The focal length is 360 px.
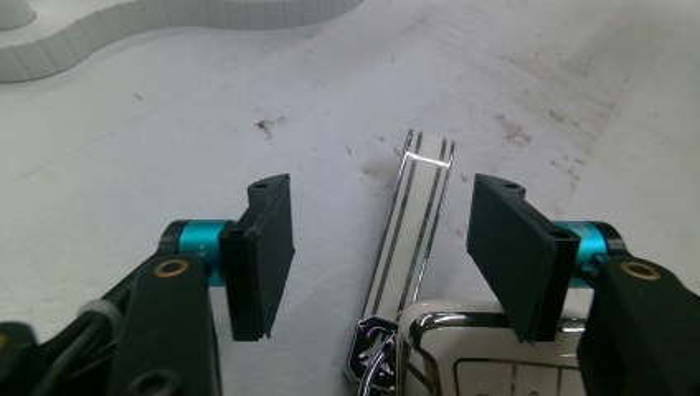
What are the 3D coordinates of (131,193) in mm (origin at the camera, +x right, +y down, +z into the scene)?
(-77, -1, 126)

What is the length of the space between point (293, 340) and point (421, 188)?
0.06m

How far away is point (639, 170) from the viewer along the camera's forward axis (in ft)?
0.54

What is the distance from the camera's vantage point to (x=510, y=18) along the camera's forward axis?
238 millimetres

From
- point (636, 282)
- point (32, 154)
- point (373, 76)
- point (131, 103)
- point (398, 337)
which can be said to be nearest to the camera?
point (636, 282)

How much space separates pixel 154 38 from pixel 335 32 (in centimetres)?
9.6

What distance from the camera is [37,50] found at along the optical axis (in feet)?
0.49

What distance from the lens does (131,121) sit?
14.7 cm

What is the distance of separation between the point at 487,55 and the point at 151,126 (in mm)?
182

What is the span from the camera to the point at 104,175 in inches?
5.09

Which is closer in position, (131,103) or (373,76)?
(131,103)

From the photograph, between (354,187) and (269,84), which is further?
(269,84)

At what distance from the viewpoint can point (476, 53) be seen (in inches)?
8.15

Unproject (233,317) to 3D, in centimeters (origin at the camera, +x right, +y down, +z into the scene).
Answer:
(-2.3, 2.4, 7.1)

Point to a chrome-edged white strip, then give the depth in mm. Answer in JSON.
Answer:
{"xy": [418, 223], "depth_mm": 114}

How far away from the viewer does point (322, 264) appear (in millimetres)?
118

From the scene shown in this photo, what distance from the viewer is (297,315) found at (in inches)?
4.24

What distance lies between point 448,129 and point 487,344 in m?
0.11
